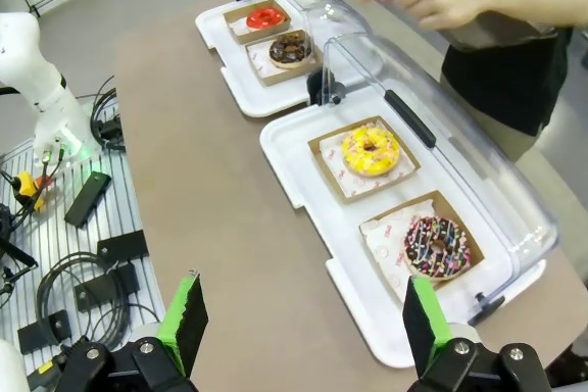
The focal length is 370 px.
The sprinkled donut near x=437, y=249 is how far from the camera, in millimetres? 490mm
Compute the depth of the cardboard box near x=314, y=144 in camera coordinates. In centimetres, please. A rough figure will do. 62cm
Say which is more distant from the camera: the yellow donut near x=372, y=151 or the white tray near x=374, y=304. the yellow donut
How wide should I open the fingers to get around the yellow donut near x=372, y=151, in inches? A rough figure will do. 4in
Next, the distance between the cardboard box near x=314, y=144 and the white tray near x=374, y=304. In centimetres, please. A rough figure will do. 28cm
